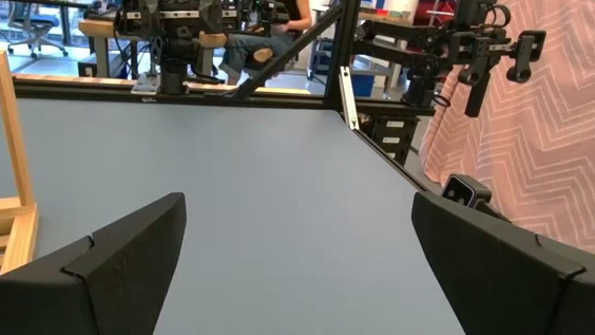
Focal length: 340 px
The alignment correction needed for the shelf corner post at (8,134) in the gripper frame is 24.1cm to the left and 3.6cm down.
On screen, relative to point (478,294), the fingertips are higher.
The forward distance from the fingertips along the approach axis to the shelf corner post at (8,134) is 18.8cm.
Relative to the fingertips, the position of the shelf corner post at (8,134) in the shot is higher.
